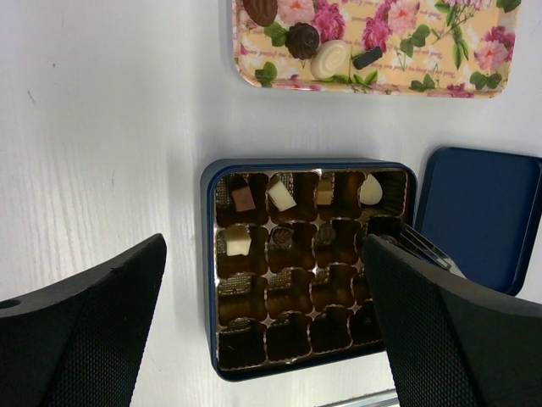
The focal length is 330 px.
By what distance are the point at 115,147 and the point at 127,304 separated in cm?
18.9

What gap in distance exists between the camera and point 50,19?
0.765 ft

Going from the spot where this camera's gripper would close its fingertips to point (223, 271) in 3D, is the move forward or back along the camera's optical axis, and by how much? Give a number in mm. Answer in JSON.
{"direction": "forward", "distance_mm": 120}

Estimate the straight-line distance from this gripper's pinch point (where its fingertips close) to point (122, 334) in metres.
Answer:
0.066

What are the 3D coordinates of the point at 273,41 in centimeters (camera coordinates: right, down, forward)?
(0.1, -13.9, 28.1)

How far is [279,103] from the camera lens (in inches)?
11.65

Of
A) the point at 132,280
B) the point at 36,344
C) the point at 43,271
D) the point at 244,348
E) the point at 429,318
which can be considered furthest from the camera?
the point at 244,348

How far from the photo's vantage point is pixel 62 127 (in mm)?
250

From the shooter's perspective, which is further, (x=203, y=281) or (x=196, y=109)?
(x=203, y=281)

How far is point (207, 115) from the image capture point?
280 mm

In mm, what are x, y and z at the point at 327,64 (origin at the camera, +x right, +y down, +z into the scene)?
(48, -121, 286)

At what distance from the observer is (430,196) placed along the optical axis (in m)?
0.368

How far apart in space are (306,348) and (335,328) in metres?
0.042

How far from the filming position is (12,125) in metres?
0.240

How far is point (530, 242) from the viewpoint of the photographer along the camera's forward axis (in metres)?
0.427

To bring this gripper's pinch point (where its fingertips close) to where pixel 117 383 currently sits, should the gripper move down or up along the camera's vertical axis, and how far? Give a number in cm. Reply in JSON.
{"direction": "down", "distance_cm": 3.8}

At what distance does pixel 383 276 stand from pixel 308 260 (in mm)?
166

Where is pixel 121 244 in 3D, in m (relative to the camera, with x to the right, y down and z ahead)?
(-0.128, 0.033, 0.282)

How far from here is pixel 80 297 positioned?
8.5 cm

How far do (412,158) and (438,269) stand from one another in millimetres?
274

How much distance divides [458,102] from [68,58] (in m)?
0.366

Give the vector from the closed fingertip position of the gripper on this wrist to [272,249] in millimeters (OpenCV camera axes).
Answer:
(4, 23, 163)

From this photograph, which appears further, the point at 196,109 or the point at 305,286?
the point at 305,286

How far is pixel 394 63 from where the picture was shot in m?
0.318

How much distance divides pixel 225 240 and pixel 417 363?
0.630 feet

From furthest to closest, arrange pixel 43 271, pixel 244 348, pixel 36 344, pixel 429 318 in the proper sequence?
pixel 244 348, pixel 43 271, pixel 429 318, pixel 36 344

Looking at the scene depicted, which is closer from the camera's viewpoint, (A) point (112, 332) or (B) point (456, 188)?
(A) point (112, 332)
